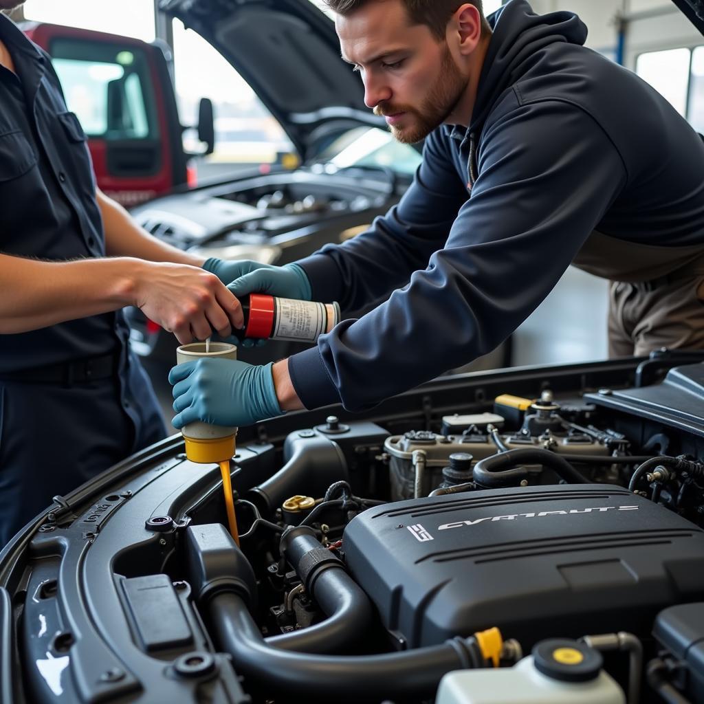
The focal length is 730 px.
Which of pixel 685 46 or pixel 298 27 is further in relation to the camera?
pixel 685 46

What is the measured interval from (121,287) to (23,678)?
27.4 inches

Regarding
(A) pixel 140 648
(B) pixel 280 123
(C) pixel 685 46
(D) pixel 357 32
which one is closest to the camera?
(A) pixel 140 648

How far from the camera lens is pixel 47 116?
61.9 inches

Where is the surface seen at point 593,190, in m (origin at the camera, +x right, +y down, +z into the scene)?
(0.39, -0.26, 1.18)

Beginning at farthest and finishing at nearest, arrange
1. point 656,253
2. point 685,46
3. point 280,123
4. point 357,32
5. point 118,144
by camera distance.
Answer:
point 685,46 > point 118,144 > point 280,123 > point 656,253 > point 357,32

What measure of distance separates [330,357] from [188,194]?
3229 mm

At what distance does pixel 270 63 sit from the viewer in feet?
11.1

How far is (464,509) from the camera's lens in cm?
101

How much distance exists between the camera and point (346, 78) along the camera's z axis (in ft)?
10.8

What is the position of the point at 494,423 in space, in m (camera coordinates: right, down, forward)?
(0.30, 0.15, 1.54)

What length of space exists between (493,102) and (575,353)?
9.84 feet

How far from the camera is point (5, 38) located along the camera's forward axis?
154 centimetres

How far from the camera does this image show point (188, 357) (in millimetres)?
1206

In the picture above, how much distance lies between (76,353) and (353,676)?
1.00 meters

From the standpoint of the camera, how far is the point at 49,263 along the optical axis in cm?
131

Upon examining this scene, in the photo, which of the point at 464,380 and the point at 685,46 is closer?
the point at 464,380

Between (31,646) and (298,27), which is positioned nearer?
(31,646)

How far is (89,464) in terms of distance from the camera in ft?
5.08

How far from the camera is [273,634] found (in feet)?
3.58

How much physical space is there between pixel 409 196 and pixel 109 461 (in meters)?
0.93

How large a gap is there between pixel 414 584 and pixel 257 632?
0.19 metres

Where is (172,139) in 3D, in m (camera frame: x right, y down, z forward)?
(-1.21, -1.43, 4.95)
